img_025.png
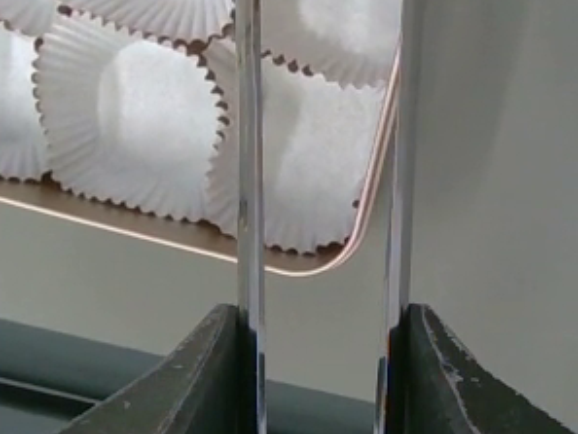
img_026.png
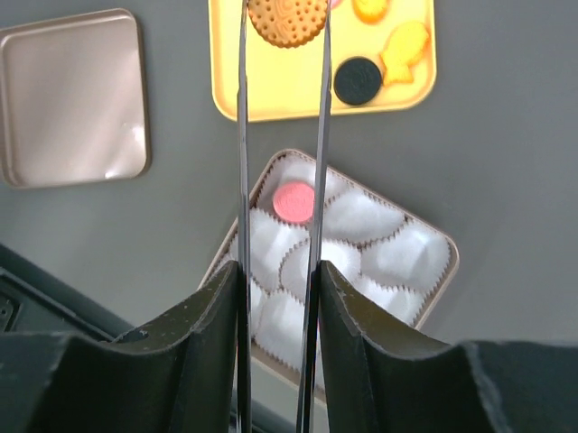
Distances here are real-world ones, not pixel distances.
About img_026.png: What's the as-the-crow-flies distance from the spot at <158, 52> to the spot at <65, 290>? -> 0.297 m
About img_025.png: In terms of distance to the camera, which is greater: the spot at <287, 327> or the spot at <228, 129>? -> The spot at <287, 327>
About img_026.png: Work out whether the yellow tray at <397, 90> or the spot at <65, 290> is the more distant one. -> The spot at <65, 290>
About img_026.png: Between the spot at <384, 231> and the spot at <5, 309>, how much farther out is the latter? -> 0.093 m
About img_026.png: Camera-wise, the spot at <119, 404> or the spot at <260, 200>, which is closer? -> The spot at <119, 404>
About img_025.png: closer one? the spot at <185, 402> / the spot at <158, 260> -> The spot at <185, 402>
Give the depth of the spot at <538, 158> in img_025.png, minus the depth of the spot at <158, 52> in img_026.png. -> -0.113 m
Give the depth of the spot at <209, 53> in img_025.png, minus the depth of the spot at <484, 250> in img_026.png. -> -0.081 m
